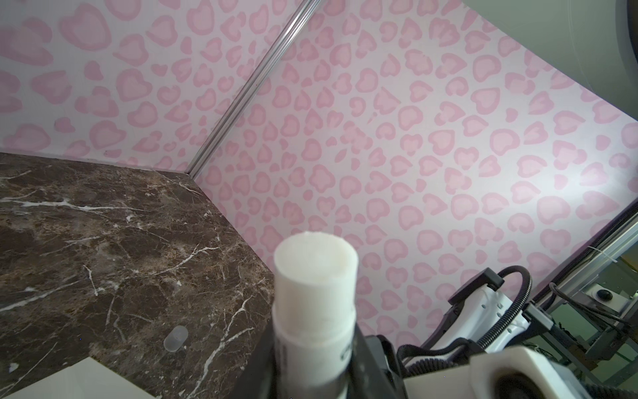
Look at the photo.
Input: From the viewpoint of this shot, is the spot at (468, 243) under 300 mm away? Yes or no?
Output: No
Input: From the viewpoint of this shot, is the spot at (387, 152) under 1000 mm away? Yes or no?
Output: Yes
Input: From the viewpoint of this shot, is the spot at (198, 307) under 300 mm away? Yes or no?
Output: No
